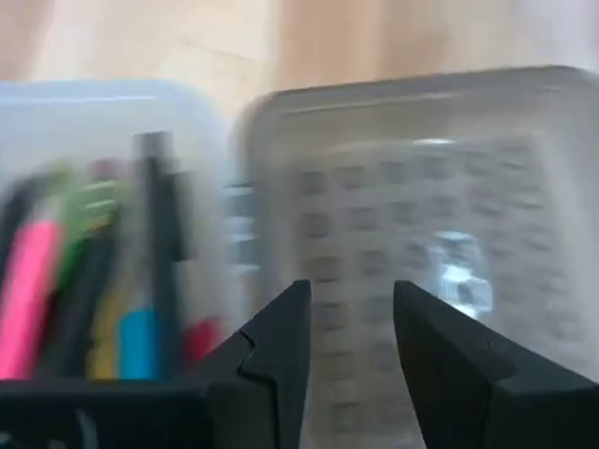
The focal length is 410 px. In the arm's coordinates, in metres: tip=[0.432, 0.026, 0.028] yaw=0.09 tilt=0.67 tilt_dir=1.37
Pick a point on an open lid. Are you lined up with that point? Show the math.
Open lid: pixel (438, 211)
Spot straight below the gripper: (317, 309)
Gap right in the image ~ 0.052 m
Gap up in the image ~ 0.041 m
Image right, in the arm's axes = (cos(yaw), sin(yaw)) = (cos(0.09), sin(0.09)) = (0.996, 0.090)
Image up, in the arm's axes = (-sin(yaw), cos(yaw)) = (-0.090, 0.996)
Move = gap right * image right + gap up * image up = 0.052 * (0.996, 0.090) + 0.041 * (-0.090, 0.996) = (0.048, 0.046) m
Target = tip + move = (0.432, 0.026) + (0.048, 0.046) = (0.480, 0.072) m
Length of the move = sqrt(0.048**2 + 0.046**2) = 0.066 m
Lined up (within 0.02 m)? 0.066 >= 0.02, so no
